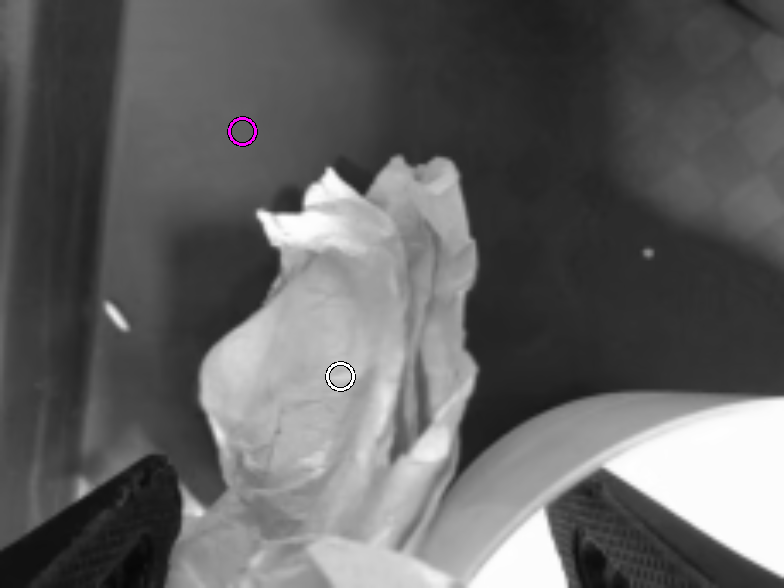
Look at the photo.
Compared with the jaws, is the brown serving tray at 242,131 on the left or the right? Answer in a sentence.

The answer is left.

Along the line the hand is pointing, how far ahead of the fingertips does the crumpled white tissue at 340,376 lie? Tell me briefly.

0.012 m.

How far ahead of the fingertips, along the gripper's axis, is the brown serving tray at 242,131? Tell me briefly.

0.045 m.

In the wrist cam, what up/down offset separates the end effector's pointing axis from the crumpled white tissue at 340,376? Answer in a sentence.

The crumpled white tissue at 340,376 is 0.015 m up.

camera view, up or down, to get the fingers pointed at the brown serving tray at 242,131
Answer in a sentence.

Nudge it up.

